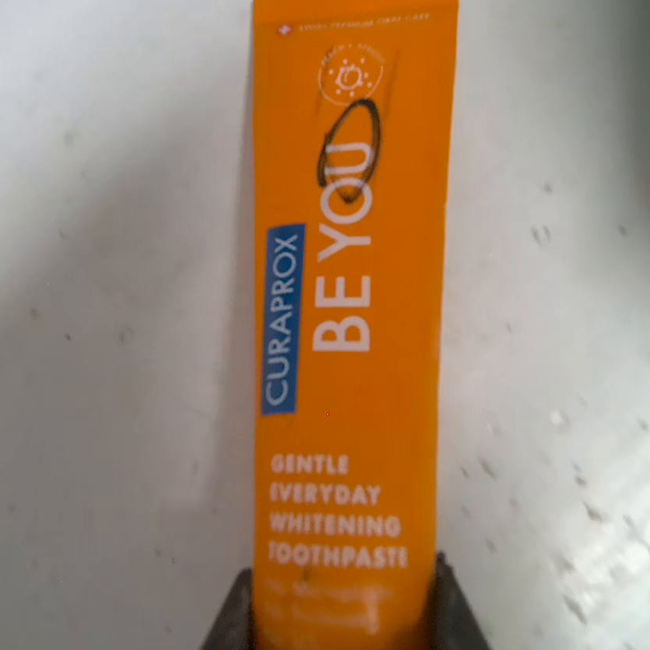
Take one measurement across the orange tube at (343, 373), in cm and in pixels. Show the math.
True size ≈ 3.1 cm
Edges: (260, 373), (438, 374)
Size in pixels = √((438 - 260)² + (374 - 373)²) = 178 px
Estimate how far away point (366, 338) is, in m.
0.090
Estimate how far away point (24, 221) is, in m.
0.124
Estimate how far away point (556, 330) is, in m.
0.099
